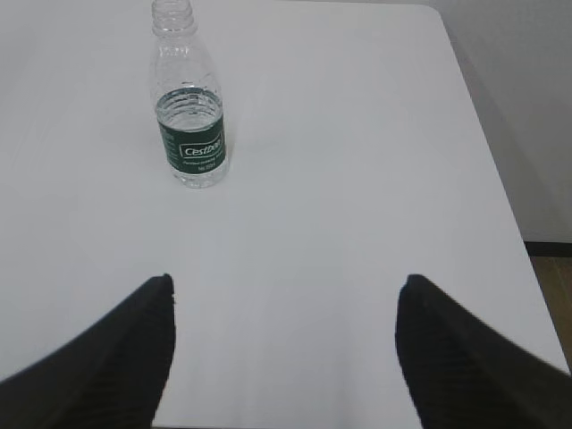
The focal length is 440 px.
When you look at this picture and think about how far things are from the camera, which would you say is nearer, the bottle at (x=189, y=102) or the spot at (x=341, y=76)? bottle at (x=189, y=102)
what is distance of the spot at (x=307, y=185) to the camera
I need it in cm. 44.3
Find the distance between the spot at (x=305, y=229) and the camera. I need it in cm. 40.8
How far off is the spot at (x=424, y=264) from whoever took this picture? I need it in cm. 38.8
